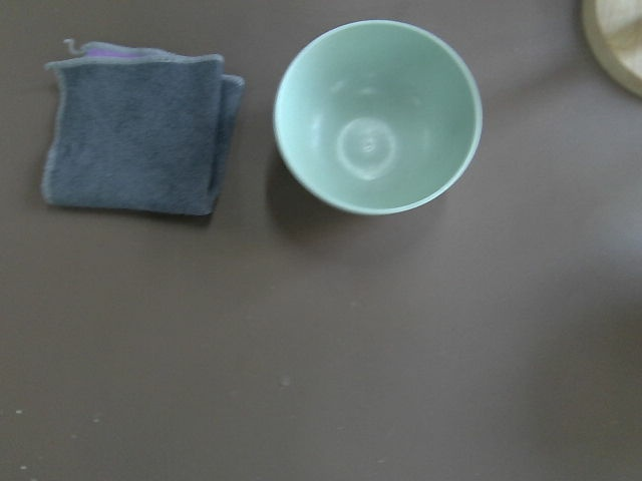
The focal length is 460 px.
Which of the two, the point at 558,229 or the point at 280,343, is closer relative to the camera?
the point at 280,343

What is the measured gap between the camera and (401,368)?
0.33 m

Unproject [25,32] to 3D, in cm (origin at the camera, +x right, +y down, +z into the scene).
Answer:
(-23.9, -16.7, 37.2)

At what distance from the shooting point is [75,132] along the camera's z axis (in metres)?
0.34

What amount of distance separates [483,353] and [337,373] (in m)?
0.10

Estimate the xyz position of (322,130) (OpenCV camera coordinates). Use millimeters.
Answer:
(0, -81, 345)

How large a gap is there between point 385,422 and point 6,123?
1.184 feet

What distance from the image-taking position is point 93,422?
315 millimetres

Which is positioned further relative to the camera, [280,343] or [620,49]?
[620,49]

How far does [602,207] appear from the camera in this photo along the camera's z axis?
1.162ft

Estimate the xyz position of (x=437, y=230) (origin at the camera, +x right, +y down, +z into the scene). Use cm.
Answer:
(8.6, -0.6, 34.7)

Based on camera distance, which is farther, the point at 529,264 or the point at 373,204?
the point at 529,264

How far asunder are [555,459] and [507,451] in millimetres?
34

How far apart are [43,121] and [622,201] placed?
1.476ft

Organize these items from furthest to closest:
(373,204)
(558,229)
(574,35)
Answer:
(574,35)
(558,229)
(373,204)

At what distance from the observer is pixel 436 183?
0.30m

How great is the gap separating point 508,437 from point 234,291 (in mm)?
217

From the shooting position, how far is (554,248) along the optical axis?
13.67 inches

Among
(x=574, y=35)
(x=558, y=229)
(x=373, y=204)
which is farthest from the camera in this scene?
(x=574, y=35)

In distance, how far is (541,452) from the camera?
319mm

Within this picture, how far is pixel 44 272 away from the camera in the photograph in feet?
1.10

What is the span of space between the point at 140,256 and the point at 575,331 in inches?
12.59

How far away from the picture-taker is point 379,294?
33.7 centimetres
